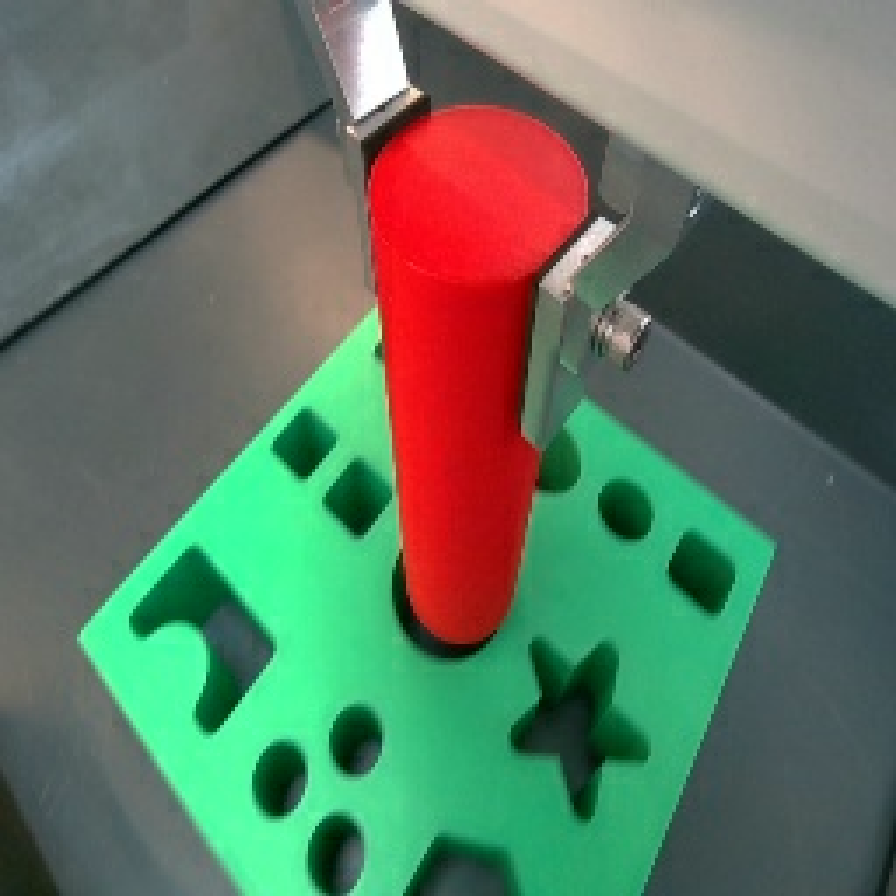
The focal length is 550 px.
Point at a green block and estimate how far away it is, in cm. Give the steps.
Location: (278, 722)
Endpoints: (158, 546), (695, 759)
Apparent span = √((695 - 158)² + (759 - 546)²) = 578 px
Actual span ≈ 24.8 cm
Depth = focal length × actual span / apparent span = 550 × 24.8 / 578 = 23.6 cm
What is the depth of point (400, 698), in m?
0.23
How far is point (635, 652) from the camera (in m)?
0.24
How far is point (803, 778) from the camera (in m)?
0.26
